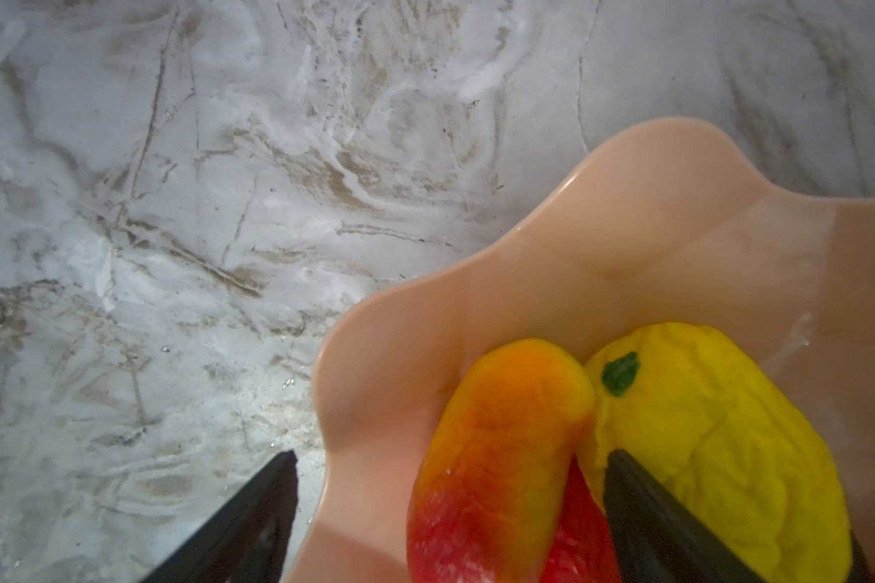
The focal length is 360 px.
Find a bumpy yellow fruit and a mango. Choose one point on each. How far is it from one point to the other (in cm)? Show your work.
Bumpy yellow fruit: pixel (701, 418), depth ≈ 8.9 cm
Mango: pixel (486, 496), depth ≈ 9.2 cm
Offset across the image ≈ 5.7 cm
Depth offset = 9.2 − 8.9 = 0.3 cm
Distance = √(offset across the image² + depth offset²) = √(5.7² + 0.3²) = 5.7 cm
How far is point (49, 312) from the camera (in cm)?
17.9
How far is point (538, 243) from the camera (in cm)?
10.8
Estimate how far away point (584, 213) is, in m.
0.102
